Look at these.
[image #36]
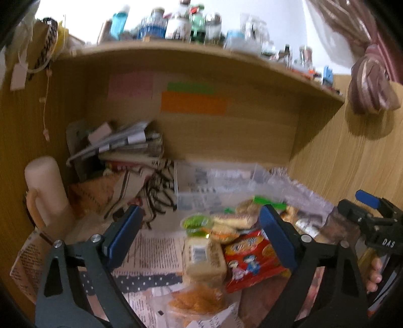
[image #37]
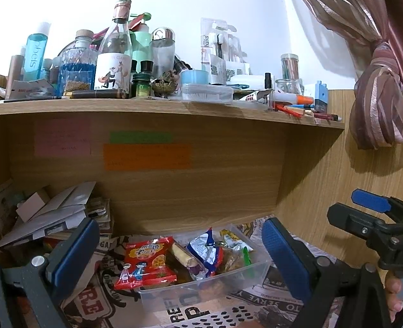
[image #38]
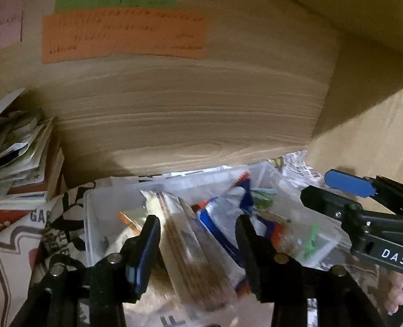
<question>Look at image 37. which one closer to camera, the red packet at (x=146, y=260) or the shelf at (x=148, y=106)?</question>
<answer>The shelf.</answer>
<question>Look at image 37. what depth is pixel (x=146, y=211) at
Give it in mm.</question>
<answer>~470 mm.</answer>
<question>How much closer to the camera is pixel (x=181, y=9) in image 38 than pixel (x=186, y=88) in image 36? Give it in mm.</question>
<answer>233 mm.</answer>
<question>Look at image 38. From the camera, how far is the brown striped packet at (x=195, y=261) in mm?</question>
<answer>~119 mm.</answer>
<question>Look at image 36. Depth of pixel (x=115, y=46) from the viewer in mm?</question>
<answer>~177 mm.</answer>
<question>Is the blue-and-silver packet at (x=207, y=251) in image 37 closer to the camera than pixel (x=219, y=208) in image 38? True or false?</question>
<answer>False.</answer>
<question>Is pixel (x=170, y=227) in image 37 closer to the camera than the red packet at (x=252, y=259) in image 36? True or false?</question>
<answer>False.</answer>
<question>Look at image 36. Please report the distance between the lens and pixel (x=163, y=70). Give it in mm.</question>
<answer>~386 mm.</answer>
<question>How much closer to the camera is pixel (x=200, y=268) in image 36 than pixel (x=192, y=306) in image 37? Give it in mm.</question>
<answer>125 mm.</answer>
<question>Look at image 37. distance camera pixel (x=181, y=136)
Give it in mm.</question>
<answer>~460 mm.</answer>
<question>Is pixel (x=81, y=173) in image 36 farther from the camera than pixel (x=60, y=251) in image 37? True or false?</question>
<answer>True.</answer>
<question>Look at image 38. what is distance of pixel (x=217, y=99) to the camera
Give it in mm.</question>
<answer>~291 mm.</answer>
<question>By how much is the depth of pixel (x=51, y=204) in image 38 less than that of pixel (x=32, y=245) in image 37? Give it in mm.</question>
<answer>130 mm.</answer>
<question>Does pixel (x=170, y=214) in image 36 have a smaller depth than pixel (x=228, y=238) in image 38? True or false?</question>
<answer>False.</answer>
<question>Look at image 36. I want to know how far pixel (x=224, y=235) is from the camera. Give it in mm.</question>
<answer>~196 mm.</answer>
